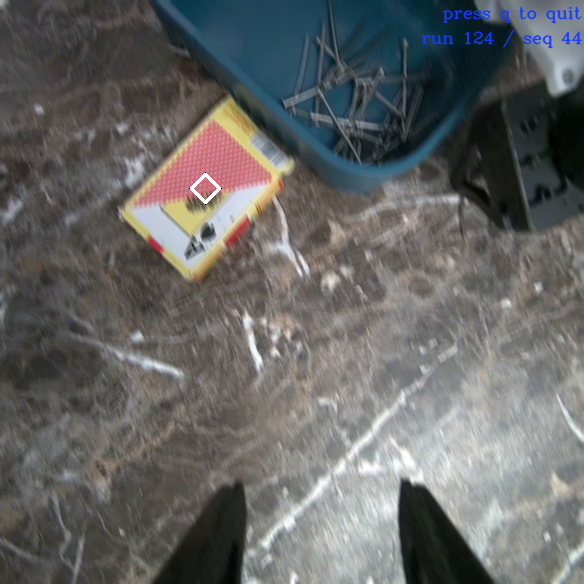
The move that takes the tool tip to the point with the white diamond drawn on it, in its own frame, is 8.2 cm to the left, 4.4 cm up and 18.8 cm forward.
